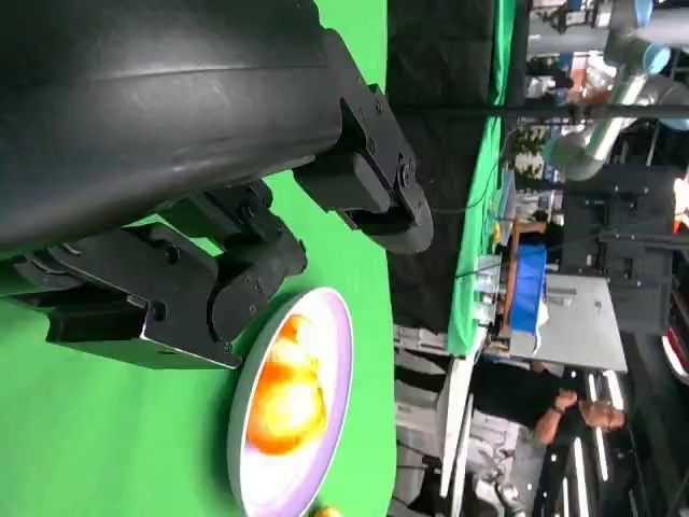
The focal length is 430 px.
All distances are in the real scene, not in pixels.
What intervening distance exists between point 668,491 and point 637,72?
505.9 centimetres

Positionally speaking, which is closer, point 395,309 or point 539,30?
point 395,309

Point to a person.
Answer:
[544,404]

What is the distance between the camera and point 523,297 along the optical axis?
1.16 metres

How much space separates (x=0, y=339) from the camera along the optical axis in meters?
0.15

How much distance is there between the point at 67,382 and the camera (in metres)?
0.18

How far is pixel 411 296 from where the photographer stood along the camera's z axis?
117.7 centimetres

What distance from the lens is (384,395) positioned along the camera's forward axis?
692mm

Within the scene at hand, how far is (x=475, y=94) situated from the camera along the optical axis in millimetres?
867

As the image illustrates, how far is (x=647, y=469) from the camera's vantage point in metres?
4.87

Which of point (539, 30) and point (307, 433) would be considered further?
point (539, 30)

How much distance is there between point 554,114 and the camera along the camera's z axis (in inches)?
32.23

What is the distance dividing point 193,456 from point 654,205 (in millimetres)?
2652

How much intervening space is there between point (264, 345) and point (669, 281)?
2494mm

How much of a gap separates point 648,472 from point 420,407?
501.4 cm

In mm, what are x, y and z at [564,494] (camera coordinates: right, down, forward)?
(2564, 2819, 5014)

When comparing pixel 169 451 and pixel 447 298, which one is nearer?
pixel 169 451

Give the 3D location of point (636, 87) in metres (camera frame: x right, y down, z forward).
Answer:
(0.936, -0.566, 1.369)
